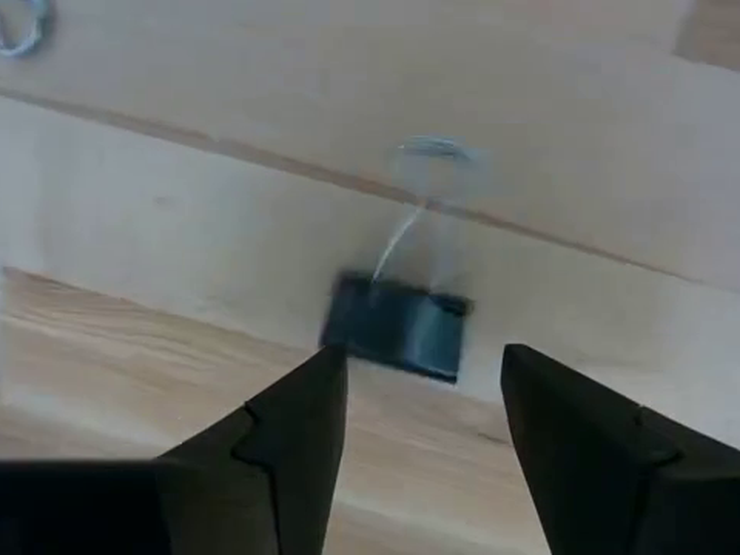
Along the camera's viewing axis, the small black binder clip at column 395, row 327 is 11.8 centimetres out.
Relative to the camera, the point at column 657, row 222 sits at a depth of 10.9 centimetres.
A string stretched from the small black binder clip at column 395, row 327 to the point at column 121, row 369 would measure 8.0 centimetres.
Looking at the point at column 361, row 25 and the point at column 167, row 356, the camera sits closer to the point at column 361, row 25.
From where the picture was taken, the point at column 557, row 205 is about 11.1 centimetres away.
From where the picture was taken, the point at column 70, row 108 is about 12.1 centimetres away.
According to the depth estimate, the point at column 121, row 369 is 14.0 centimetres from the camera.
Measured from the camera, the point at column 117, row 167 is 12.4 centimetres away.
